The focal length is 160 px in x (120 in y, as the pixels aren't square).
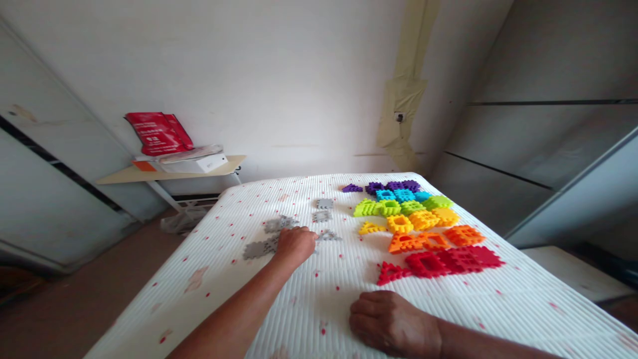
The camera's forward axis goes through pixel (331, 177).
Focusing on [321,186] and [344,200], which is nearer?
[344,200]

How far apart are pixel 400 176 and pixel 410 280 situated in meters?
0.497

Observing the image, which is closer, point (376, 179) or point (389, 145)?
point (376, 179)

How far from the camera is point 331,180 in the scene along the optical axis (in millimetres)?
683

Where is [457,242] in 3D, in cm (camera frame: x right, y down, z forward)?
(29.8, 20.4, 37.1)

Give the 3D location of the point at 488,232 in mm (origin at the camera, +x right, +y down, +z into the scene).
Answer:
(410, 191, 409)

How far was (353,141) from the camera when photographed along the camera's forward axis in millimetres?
1294

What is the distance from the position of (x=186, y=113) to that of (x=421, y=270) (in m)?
1.988

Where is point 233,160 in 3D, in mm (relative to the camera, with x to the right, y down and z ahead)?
(-747, -169, 1197)

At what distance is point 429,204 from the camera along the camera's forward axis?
467mm

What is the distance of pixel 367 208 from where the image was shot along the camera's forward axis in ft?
1.511

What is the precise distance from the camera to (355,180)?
68.1 centimetres

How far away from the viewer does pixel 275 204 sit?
0.553 meters

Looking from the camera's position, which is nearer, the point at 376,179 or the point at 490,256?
the point at 490,256

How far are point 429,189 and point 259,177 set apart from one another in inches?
53.89

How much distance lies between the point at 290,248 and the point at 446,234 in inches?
15.22

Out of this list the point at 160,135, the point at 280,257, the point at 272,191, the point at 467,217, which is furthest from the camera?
the point at 160,135

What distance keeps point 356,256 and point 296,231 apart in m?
0.158

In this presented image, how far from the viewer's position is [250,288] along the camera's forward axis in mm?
254

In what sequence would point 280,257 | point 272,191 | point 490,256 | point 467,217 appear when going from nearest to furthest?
point 280,257 → point 490,256 → point 467,217 → point 272,191

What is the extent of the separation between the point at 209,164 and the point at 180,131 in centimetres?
41.8

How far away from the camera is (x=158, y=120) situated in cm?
100.8

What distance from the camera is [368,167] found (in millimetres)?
1404
